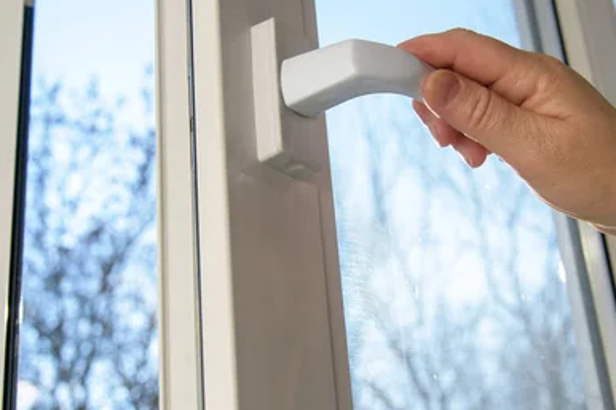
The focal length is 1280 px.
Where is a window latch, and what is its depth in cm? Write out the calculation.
Position in the image: (316, 90)
Edge pixels: (254, 118), (401, 50)
Span in the image = sqrt((401 - 254)^2 + (118 - 50)^2) = 162 px
Real span: about 9.0 cm
Depth = focal length * real span / span in the image = 1280 * 9.0 / 162 = 71.1 cm
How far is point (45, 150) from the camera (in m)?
0.767
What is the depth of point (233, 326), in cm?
66.6
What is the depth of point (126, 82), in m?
0.796
